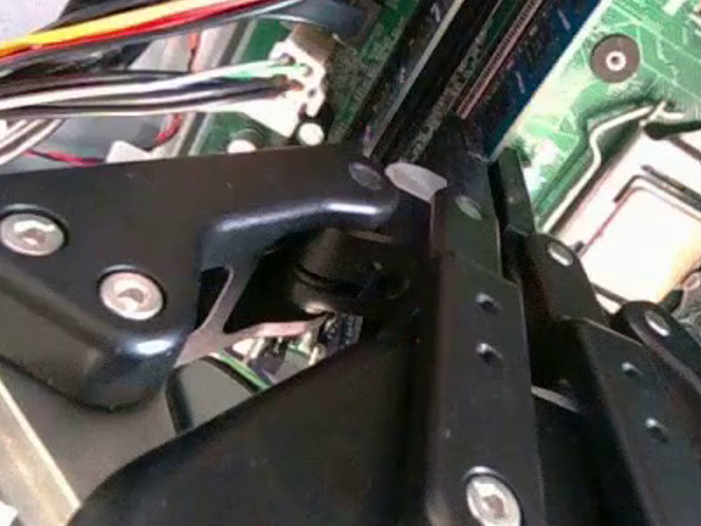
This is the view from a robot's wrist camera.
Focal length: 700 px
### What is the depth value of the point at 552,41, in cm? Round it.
About 15cm.

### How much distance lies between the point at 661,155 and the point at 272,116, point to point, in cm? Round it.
About 10cm.

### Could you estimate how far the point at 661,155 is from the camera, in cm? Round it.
About 17cm.

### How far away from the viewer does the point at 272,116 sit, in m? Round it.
About 0.15m.

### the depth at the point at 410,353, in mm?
About 91mm.

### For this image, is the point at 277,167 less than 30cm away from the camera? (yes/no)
Yes.

